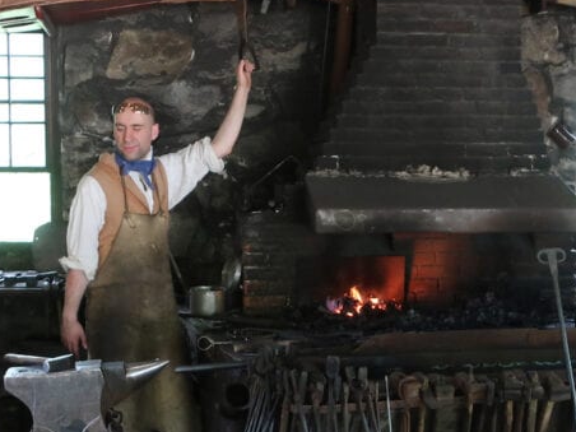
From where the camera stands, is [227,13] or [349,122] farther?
[227,13]

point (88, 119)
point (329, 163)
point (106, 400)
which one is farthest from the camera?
point (88, 119)

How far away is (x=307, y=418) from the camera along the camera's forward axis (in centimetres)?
360

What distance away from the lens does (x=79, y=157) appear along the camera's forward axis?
19.9ft

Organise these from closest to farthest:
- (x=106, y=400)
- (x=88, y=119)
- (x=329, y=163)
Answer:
(x=106, y=400) → (x=329, y=163) → (x=88, y=119)

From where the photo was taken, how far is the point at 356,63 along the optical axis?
17.6 ft

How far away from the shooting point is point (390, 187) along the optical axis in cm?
490

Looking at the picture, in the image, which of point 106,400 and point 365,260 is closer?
point 106,400

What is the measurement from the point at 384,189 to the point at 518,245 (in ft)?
3.24

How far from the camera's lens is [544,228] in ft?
16.0

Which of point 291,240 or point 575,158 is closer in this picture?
point 291,240

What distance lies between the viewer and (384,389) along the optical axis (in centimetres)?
367

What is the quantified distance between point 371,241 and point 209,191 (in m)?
1.18

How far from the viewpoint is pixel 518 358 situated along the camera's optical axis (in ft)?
13.8

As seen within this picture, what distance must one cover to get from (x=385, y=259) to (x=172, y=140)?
1527 mm

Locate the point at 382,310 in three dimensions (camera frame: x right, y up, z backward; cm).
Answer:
(50, -49, -528)

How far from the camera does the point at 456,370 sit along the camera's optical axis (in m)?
4.03

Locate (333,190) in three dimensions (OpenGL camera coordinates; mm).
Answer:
(216, 120, -4839)

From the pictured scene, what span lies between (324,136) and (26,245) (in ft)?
6.99

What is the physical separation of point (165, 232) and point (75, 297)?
55 cm

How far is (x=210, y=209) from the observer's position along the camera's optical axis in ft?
20.1

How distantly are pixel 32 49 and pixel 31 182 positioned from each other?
2.64 ft

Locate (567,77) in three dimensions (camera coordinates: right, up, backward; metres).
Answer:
(1.77, 0.88, -6.43)
